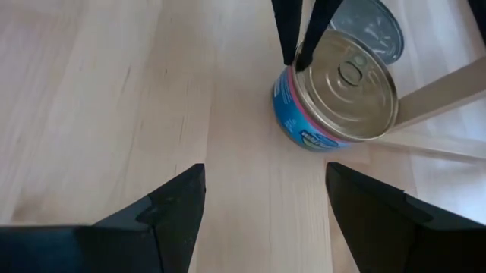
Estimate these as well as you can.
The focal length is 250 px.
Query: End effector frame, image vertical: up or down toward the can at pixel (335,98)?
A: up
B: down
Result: A
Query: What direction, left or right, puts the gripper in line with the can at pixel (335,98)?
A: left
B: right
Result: B
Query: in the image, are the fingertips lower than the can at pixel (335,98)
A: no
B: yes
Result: B
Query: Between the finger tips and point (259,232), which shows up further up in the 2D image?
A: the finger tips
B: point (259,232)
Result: A
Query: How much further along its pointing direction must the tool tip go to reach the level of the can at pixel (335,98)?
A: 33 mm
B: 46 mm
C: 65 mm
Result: C
